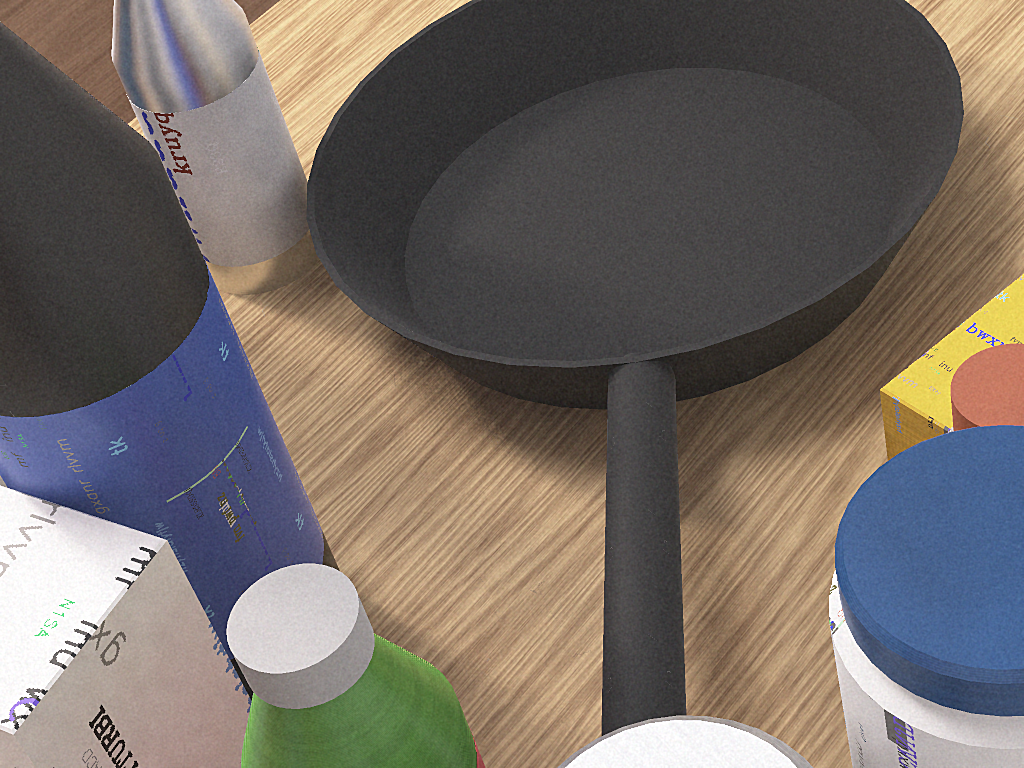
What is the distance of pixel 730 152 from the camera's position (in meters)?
0.737

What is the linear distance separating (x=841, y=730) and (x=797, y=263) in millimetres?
198

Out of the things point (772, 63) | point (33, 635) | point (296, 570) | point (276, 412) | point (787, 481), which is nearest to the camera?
point (296, 570)

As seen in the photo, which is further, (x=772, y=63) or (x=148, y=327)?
(x=772, y=63)

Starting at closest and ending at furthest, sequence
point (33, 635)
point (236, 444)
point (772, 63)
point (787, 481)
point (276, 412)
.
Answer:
point (33, 635), point (236, 444), point (787, 481), point (276, 412), point (772, 63)

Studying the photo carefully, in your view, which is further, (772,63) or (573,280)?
(772,63)

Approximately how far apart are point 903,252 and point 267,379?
23.6 cm

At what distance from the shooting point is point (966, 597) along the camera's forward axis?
387 millimetres

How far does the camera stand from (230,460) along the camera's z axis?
0.525 m

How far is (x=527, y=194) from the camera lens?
74.5 centimetres

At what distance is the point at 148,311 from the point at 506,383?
0.627 ft

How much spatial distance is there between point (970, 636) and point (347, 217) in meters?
0.386

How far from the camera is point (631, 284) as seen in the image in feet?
2.282

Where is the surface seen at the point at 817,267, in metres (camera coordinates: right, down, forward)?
(0.109, -0.042, 0.681)

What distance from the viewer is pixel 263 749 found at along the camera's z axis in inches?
16.94

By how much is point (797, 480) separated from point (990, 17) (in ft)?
0.834

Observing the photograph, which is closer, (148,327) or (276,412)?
(148,327)

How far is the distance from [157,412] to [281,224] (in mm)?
239

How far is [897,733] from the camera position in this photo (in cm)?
39.9

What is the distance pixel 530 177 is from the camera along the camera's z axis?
75.2 centimetres

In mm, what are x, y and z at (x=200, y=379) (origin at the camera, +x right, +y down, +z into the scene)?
(-83, -1, 506)

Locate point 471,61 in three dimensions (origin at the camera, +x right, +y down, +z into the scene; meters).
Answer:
(-0.016, -0.131, 0.775)

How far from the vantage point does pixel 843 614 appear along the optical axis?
412 millimetres
